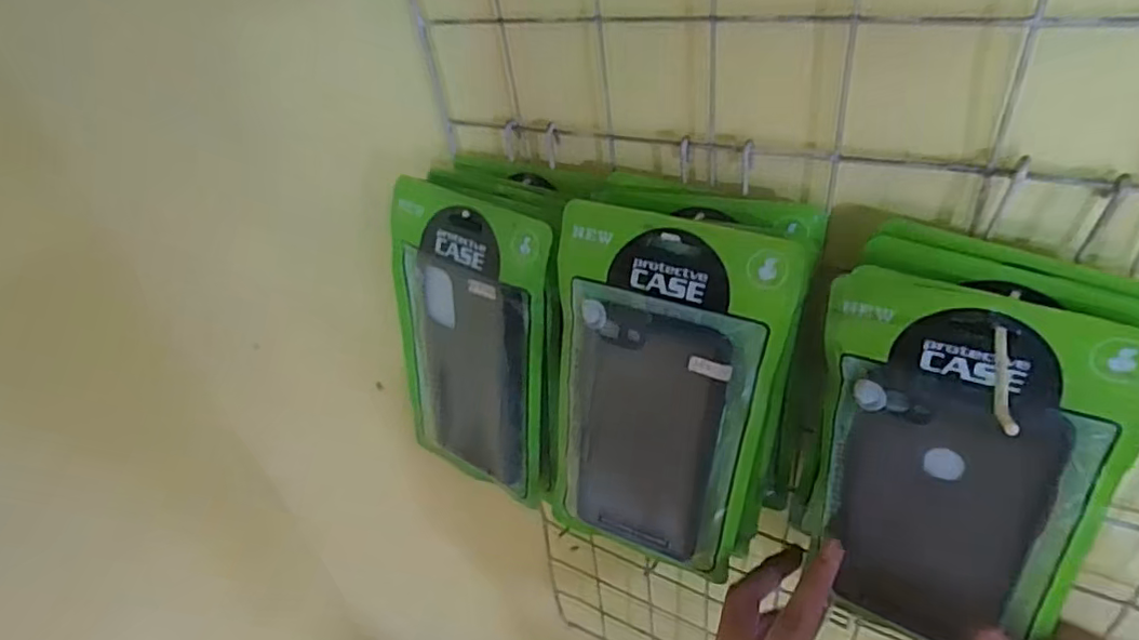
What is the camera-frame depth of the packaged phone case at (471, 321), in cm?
38.3
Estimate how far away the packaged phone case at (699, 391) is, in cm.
32.3
